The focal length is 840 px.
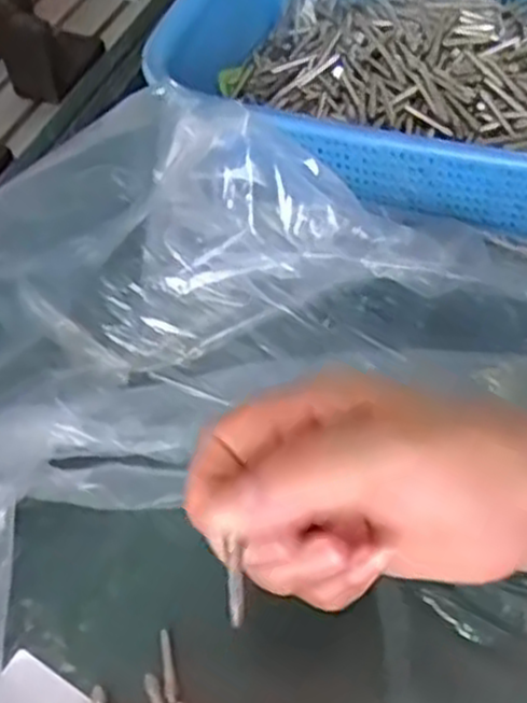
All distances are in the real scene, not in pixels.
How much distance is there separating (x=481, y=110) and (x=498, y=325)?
146 mm

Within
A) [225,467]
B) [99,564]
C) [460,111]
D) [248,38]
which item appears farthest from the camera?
[248,38]

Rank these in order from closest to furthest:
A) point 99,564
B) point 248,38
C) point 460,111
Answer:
point 99,564 < point 460,111 < point 248,38

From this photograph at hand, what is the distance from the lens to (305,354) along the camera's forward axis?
376 mm

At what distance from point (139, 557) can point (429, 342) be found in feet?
0.51

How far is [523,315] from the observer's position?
35.7cm

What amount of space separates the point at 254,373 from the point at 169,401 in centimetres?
3.9

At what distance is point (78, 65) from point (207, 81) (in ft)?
0.26

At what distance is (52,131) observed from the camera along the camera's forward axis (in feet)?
1.66

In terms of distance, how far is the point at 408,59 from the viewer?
0.46m

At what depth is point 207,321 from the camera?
0.39 m

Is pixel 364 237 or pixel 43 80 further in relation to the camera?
pixel 43 80

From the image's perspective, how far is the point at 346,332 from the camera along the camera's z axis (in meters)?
0.38

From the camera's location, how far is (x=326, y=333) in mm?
376

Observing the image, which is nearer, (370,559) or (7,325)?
(370,559)

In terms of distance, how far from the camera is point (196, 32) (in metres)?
0.50

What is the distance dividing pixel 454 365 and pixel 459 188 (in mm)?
99

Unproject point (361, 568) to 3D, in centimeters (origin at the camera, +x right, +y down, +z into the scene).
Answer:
(3.3, 7.4, 28.2)

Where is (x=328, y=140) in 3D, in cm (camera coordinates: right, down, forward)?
(3.2, -10.2, 40.7)

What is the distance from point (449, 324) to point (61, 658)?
0.21 metres

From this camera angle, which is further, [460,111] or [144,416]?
[460,111]

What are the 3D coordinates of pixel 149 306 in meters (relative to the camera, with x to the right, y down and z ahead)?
(-0.051, -0.020, 0.384)

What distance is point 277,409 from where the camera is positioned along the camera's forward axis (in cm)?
27.8
